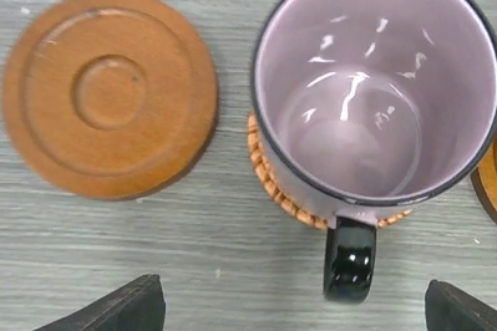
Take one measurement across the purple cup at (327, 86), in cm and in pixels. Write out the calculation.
Real span ≈ 8.2 cm
Edge pixels: (262, 32), (448, 188)
Apparent span = sqrt((448 - 262)^2 + (188 - 32)^2) = 243 px
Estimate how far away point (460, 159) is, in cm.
17.9
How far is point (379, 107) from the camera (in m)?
0.256
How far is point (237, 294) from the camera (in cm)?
25.1
